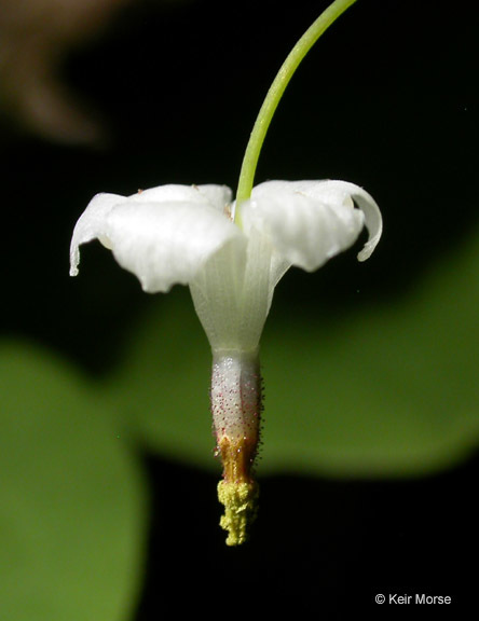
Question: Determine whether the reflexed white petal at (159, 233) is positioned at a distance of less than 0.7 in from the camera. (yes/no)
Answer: No.

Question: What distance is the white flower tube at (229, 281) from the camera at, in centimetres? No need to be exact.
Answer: 4 cm.

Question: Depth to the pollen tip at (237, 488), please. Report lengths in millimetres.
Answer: 39 mm.

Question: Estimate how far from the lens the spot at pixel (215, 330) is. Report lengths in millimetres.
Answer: 40 mm.

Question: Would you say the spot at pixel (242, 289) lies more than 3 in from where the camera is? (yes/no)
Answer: No.

